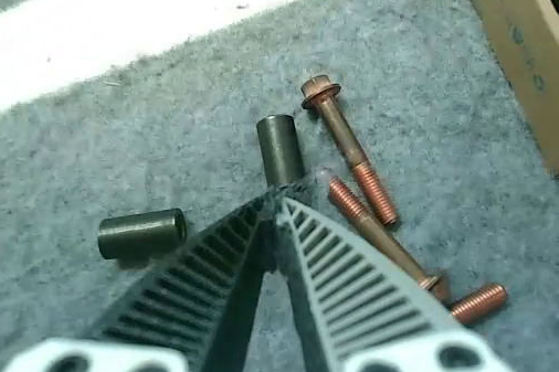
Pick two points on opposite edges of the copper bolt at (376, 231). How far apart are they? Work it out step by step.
Physical span ≈ 6.7 cm
Edges: (328, 186), (446, 298)
Span in pixels = √((446 - 328)² + (298 - 186)²) = 163 px
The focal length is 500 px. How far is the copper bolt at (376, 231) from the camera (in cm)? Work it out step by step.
Distance = focal length · physical span / span in pixels = 500 · 6.7 / 163 = 20.6 cm
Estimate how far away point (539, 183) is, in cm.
22.5
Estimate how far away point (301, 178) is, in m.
0.22
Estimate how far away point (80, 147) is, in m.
0.24
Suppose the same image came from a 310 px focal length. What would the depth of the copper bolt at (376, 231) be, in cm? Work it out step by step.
Distance = focal length · physical span / span in pixels = 310 · 6.7 / 163 = 12.7 cm
